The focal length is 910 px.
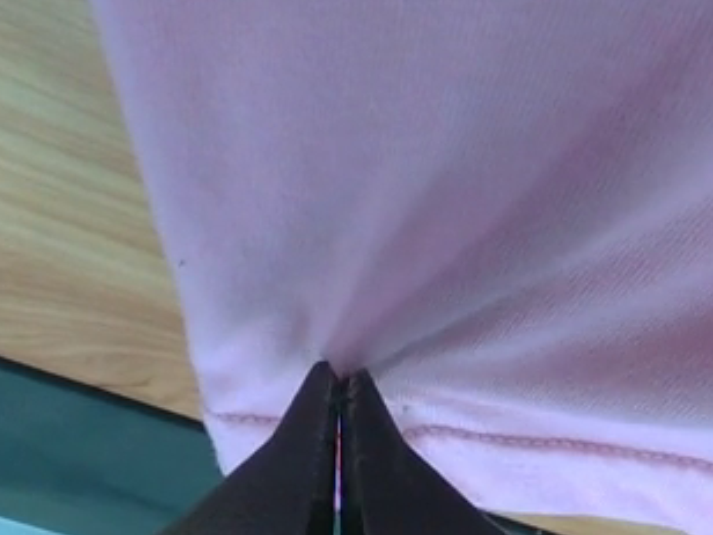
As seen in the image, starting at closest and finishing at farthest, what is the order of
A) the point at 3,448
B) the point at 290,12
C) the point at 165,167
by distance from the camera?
the point at 290,12 < the point at 165,167 < the point at 3,448

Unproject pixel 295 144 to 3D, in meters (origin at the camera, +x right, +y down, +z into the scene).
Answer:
(-0.007, -0.014, 0.105)

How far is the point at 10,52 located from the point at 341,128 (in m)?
0.04

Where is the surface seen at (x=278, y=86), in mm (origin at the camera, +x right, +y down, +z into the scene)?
(-8, -20, 98)

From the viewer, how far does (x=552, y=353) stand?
12.9cm

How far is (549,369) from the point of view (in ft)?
0.44

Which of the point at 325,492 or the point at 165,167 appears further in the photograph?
the point at 165,167

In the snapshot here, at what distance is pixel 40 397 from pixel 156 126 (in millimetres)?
106

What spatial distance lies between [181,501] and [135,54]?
0.533 ft

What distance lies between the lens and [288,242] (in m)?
0.12

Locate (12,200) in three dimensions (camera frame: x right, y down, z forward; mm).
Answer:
(-50, -10, 131)

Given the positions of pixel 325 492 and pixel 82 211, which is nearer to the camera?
pixel 325 492

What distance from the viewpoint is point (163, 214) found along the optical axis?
0.12m

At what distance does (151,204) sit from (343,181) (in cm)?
3.2

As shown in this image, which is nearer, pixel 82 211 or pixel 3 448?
pixel 82 211

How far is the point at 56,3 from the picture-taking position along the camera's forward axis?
0.314 feet

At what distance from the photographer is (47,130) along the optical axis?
0.12m

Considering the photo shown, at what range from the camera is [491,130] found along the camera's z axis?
97mm

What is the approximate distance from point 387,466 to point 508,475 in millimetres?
77

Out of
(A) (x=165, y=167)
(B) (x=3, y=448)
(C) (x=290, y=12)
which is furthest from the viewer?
(B) (x=3, y=448)

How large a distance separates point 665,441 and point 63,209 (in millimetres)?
102

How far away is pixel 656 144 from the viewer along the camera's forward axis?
0.306 feet

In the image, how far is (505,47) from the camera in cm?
8.7
